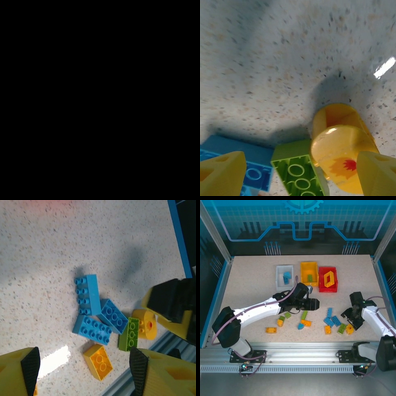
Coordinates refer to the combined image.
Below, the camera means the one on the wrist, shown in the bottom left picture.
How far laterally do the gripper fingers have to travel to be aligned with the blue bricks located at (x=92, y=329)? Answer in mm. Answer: 12 millimeters to the right
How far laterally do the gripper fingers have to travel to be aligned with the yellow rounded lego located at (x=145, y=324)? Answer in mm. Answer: 119 millimeters to the right
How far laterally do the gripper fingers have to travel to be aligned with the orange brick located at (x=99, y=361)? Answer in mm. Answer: 24 millimeters to the right
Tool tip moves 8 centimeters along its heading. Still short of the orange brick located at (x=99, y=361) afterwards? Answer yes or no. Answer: yes
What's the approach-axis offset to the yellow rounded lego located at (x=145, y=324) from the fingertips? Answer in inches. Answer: 7.6 inches
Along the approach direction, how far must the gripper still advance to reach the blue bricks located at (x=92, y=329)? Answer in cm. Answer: 13.8 centimeters
